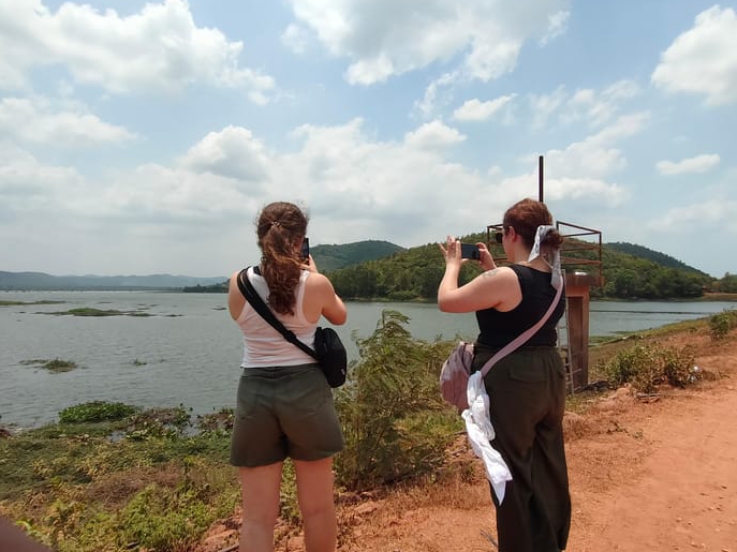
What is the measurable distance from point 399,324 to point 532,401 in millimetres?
2827

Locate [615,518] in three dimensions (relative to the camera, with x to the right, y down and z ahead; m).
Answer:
(1.95, 1.92, 3.89)

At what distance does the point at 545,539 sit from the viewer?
2.77 meters

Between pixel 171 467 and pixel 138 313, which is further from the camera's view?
pixel 138 313

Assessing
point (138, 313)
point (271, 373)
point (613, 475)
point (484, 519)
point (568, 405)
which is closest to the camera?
point (271, 373)

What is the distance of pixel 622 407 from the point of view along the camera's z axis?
23.7 ft

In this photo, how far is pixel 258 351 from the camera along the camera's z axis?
99.8 inches

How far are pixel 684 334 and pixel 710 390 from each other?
16705mm

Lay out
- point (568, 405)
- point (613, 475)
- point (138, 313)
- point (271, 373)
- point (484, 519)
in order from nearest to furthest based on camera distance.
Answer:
point (271, 373) < point (484, 519) < point (613, 475) < point (568, 405) < point (138, 313)

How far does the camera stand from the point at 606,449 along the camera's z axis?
535cm

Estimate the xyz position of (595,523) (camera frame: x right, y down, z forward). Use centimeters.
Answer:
(176, 192, 381)

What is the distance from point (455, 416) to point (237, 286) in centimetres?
565

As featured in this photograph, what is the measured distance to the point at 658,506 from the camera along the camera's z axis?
4.08m

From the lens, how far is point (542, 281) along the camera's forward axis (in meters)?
2.63

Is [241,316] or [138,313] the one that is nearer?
[241,316]

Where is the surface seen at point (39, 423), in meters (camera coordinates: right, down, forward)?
(-8.90, 4.03, 13.94)

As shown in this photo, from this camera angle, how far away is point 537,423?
275 centimetres

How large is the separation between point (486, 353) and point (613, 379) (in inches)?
351

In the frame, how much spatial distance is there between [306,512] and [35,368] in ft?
79.6

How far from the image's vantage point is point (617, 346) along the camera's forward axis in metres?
22.1

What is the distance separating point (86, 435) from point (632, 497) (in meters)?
12.1

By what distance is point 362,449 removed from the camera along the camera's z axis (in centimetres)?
498

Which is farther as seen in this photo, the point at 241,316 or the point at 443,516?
the point at 443,516
